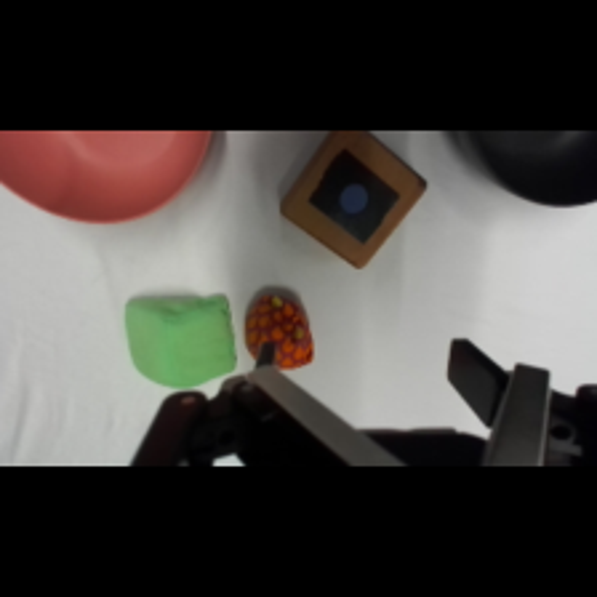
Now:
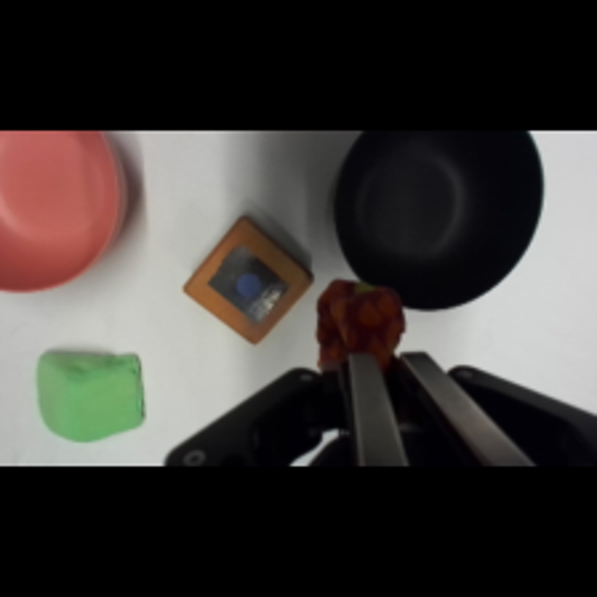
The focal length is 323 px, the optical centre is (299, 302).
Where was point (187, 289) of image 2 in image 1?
[285, 209]
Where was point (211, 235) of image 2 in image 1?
[300, 150]
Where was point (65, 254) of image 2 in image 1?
[145, 184]
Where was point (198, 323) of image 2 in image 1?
[288, 255]
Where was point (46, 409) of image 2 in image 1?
[141, 356]
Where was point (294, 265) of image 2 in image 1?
[406, 169]
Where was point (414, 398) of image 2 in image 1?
on the gripper
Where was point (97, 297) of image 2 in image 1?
[179, 233]
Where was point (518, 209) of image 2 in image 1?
out of view
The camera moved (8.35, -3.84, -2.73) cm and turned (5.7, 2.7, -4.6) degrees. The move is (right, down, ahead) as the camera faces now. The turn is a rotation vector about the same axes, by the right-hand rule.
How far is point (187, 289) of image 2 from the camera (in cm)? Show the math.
Same point in image 1: (285, 209)
Lens distortion: small
With the camera's turn undone = (285, 209) rotated by (-5.7, -2.7, 4.6) degrees = (276, 241)
Parallax in x = 276 − 187 = 89 px
Pixels from centre = 276 − 299 = -23 px
Depth = (focal length × move right − pixels from centre × move ahead) / parallax = (323 × 8.35 − (-23) × (-2.73)) / 89 = (2697.05 − 62.79) / 89 = 2634.26 / 89 = 29.6 cm
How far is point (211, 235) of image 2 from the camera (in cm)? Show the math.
Same point in image 1: (300, 150)
Lens distortion: small
With the camera's turn undone = (300, 150) rotated by (-5.7, -2.7, 4.6) degrees = (295, 188)
Parallax in x = 295 − 211 = 84 px
Pixels from centre = 295 − 299 = -4 px
Depth = (focal length × move right − pixels from centre × move ahead) / parallax = (323 × 8.35 − (-4) × (-2.73)) / 84 = (2697.05 − 10.92) / 84 = 2686.13 / 84 = 32.0 cm
